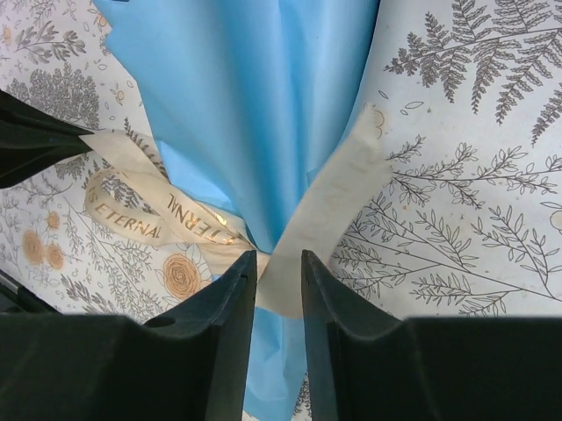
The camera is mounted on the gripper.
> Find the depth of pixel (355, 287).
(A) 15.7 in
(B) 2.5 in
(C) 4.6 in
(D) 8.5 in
D
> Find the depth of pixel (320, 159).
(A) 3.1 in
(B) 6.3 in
B
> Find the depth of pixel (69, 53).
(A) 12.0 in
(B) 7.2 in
A
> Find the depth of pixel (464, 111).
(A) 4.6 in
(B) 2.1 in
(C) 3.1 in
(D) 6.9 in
D
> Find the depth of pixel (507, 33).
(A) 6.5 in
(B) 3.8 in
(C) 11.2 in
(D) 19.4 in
A
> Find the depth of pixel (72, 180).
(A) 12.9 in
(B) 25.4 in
A
